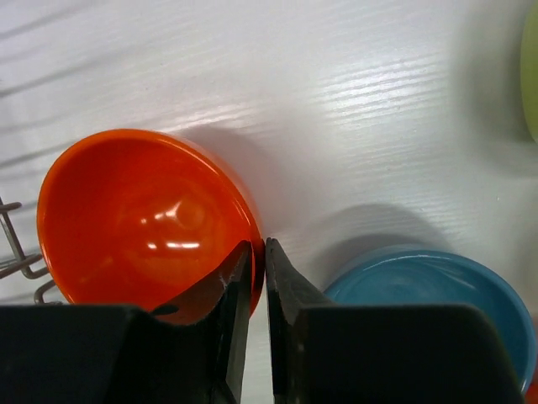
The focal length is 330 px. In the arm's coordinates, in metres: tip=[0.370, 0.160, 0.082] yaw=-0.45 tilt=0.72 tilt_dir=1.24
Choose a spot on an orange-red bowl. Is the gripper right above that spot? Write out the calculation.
Orange-red bowl: at (140, 214)
Where the gripper would land: (259, 247)
Error right in the picture ≈ -0.068 m
Error up in the picture ≈ 0.010 m
Picture right, in the arm's axes = (cos(yaw), sin(yaw)) = (cos(-0.45), sin(-0.45)) = (0.900, -0.435)
Picture up, in the arm's axes = (-sin(yaw), cos(yaw)) = (0.435, 0.900)
Move = error right · picture right + error up · picture up = -0.068 · (0.900, -0.435) + 0.010 · (0.435, 0.900) = (-0.057, 0.039) m
Target = tip + move = (0.370, 0.160) + (-0.057, 0.039) = (0.313, 0.199) m
Distance to move = √((-0.057)² + 0.039²) = 0.069 m
Lined up (within 0.02 m)? 0.069 ≥ 0.02, so no
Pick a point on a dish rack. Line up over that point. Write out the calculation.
Dish rack: at (21, 263)
Where the gripper would land: (259, 247)
Error right in the picture ≈ -0.154 m
Error up in the picture ≈ -0.023 m
Picture right, in the arm's axes = (cos(yaw), sin(yaw)) = (cos(-0.45), sin(-0.45)) = (0.900, -0.435)
Picture up, in the arm's axes = (-sin(yaw), cos(yaw)) = (0.435, 0.900)
Move = error right · picture right + error up · picture up = -0.154 · (0.900, -0.435) + (-0.023) · (0.435, 0.900) = (-0.149, 0.046) m
Target = tip + move = (0.370, 0.160) + (-0.149, 0.046) = (0.221, 0.206) m
Distance to move = √((-0.149)² + 0.046²) = 0.156 m
Lined up before moving (within 0.02 m)? 0.156 ≥ 0.02, so no
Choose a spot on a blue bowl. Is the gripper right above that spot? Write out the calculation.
Blue bowl: at (400, 273)
Where the gripper would land: (259, 247)
Error right in the picture ≈ 0.072 m
Error up in the picture ≈ -0.024 m
Picture right, in the arm's axes = (cos(yaw), sin(yaw)) = (cos(-0.45), sin(-0.45)) = (0.900, -0.435)
Picture up, in the arm's axes = (-sin(yaw), cos(yaw)) = (0.435, 0.900)
Move = error right · picture right + error up · picture up = 0.072 · (0.900, -0.435) + (-0.024) · (0.435, 0.900) = (0.054, -0.053) m
Target = tip + move = (0.370, 0.160) + (0.054, -0.053) = (0.424, 0.107) m
Distance to move = √(0.054² + (-0.053)²) = 0.076 m
Lined up (within 0.02 m)? 0.076 ≥ 0.02, so no
